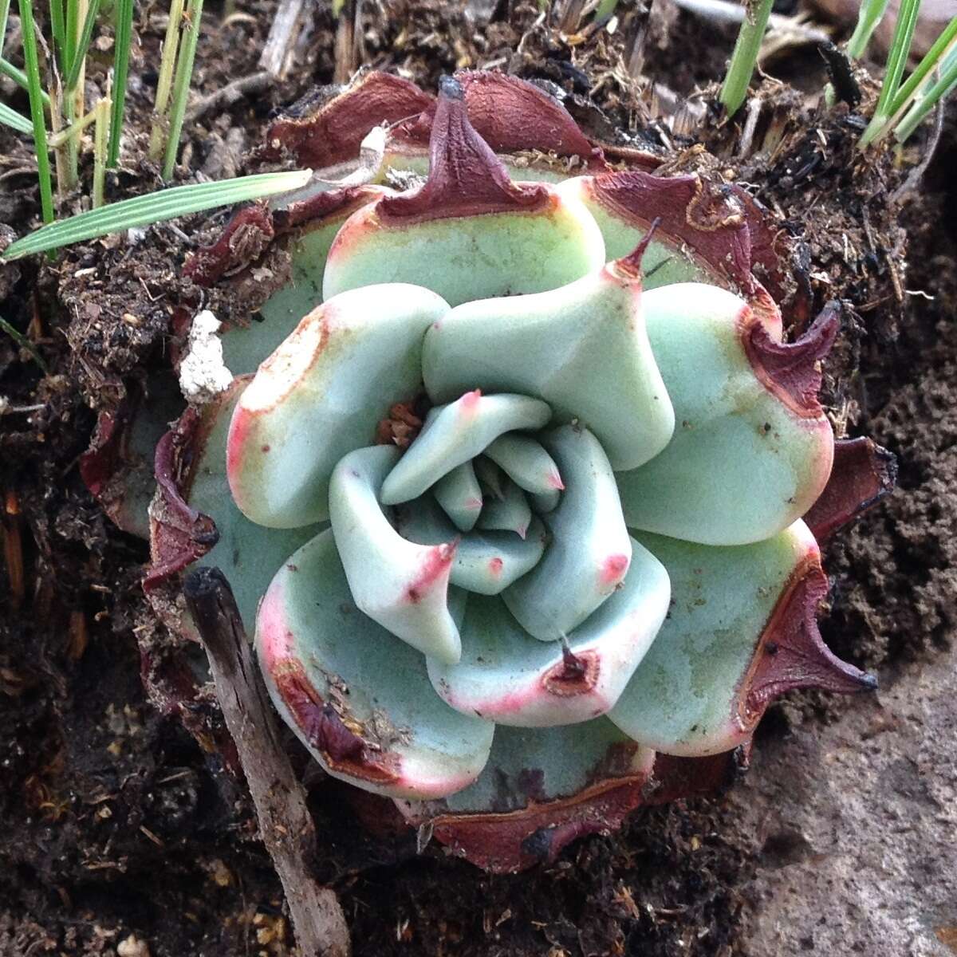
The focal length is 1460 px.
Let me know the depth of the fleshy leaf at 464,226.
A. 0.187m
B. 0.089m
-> A
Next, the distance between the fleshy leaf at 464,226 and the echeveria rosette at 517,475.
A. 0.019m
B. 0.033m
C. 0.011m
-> B
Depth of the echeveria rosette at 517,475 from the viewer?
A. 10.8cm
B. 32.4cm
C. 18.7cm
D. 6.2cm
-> C
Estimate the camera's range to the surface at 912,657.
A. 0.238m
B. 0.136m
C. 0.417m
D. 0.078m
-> A
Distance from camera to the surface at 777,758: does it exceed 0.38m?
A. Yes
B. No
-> B
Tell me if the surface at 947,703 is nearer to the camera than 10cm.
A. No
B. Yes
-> A
